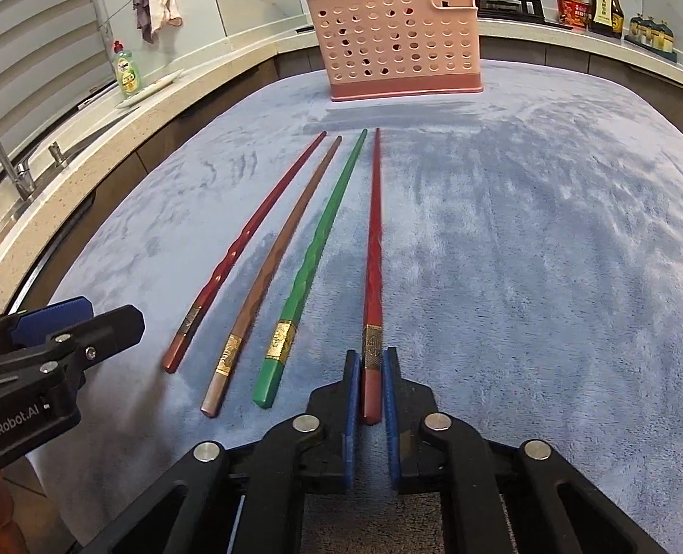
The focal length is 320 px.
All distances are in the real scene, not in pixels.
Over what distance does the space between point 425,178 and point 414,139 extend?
0.062m

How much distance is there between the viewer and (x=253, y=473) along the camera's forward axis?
0.195 feet

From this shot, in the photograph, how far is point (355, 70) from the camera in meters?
0.319

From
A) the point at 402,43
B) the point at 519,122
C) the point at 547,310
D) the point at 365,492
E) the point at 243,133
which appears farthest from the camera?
the point at 243,133

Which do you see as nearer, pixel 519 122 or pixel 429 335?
pixel 429 335

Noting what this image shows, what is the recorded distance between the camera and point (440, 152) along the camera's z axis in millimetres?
217

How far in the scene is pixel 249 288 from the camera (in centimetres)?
17.1

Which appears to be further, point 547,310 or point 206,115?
point 206,115

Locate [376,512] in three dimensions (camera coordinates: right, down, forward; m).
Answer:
(0.009, 0.079, 0.086)

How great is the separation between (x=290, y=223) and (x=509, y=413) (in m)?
0.158

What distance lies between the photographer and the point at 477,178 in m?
0.187

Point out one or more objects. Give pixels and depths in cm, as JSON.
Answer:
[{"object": "dark red chopstick", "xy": [373, 255], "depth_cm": 16.2}]

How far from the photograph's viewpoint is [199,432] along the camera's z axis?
0.120 m

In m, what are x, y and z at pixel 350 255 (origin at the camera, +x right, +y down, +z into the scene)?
(0.004, -0.011, 0.167)

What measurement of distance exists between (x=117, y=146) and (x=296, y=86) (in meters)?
0.295

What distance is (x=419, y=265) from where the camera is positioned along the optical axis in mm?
152

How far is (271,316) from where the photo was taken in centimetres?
15.3

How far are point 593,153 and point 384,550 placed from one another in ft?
0.939
